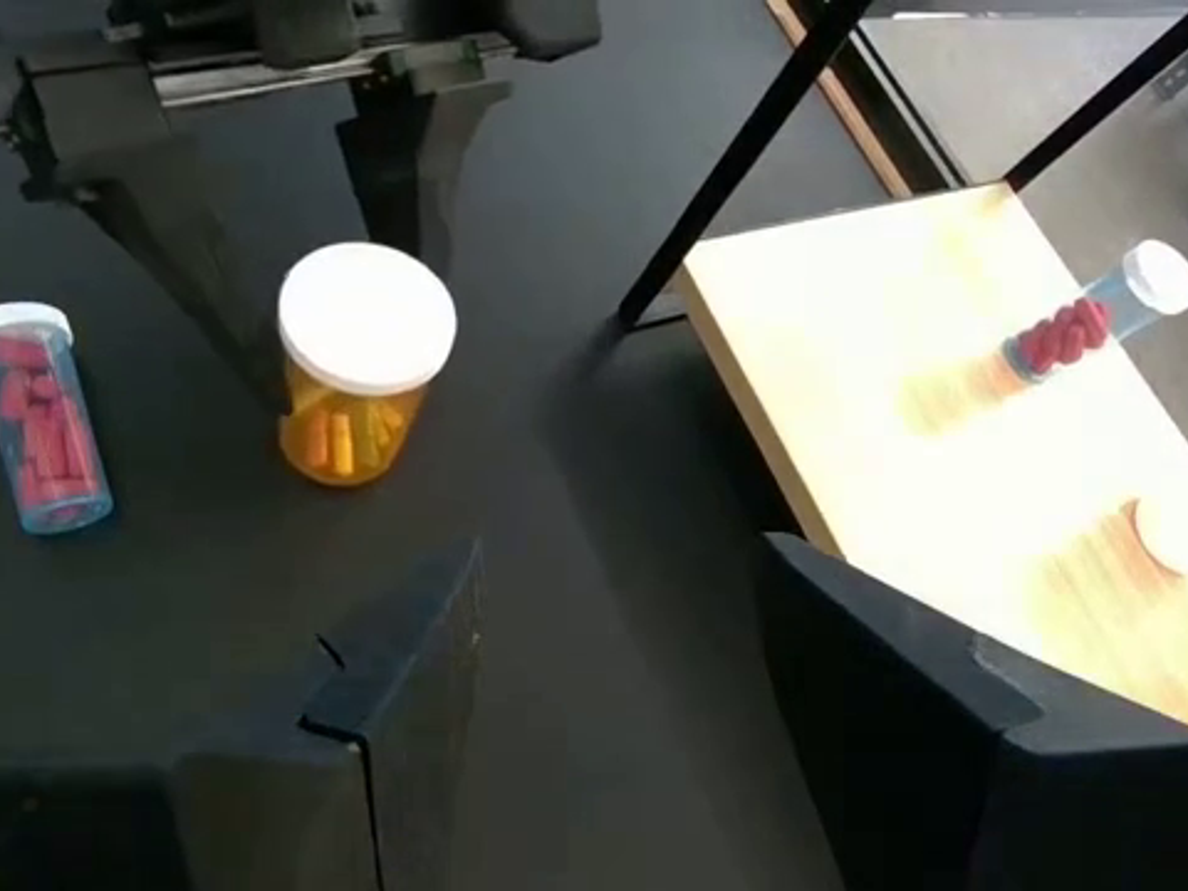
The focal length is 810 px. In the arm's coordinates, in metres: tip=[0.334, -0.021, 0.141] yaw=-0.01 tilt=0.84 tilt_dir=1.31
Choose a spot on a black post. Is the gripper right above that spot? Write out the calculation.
Black post: pixel (778, 95)
Going straight down, the gripper lands at: (457, 717)
Error right in the image ≈ 0.061 m
Error up in the image ≈ 0.155 m
Image right, in the arm's axes = (cos(yaw), sin(yaw)) = (cos(-0.01), sin(-0.01)) = (1.000, -0.010)
Image up, in the arm's axes = (-sin(yaw), cos(yaw)) = (0.010, 1.000)
Move = error right * image right + error up * image up = 0.061 * (1.000, -0.010) + 0.155 * (0.010, 1.000) = (0.063, 0.154) m
Target = tip + move = (0.334, -0.021) + (0.063, 0.154) = (0.397, 0.133) m
Distance to move = sqrt(0.063^2 + 0.154^2) = 0.166 m
Lined up (within 0.02 m)? 0.166 >= 0.02, so no
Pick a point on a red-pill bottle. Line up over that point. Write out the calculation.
Red-pill bottle: pixel (13, 332)
Going straight down, the gripper lands at: (457, 717)
Error right in the image ≈ -0.136 m
Error up in the image ≈ 0.094 m
Image right, in the arm's axes = (cos(yaw), sin(yaw)) = (cos(-0.01), sin(-0.01)) = (1.000, -0.010)
Image up, in the arm's axes = (-sin(yaw), cos(yaw)) = (0.010, 1.000)
Move = error right * image right + error up * image up = -0.136 * (1.000, -0.010) + 0.094 * (0.010, 1.000) = (-0.135, 0.095) m
Target = tip + move = (0.334, -0.021) + (-0.135, 0.095) = (0.199, 0.074) m
Distance to move = sqrt((-0.135)^2 + 0.095^2) = 0.165 m
Already lined up (within 0.02 m)? 0.165 >= 0.02, so no
